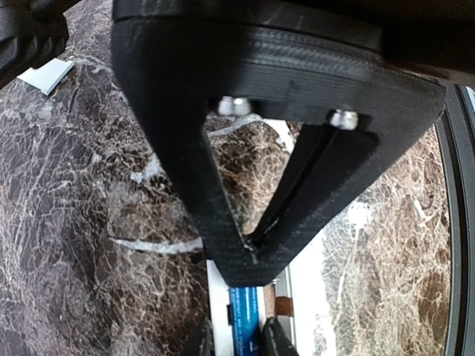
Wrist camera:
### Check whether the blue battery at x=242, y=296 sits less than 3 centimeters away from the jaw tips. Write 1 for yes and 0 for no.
1

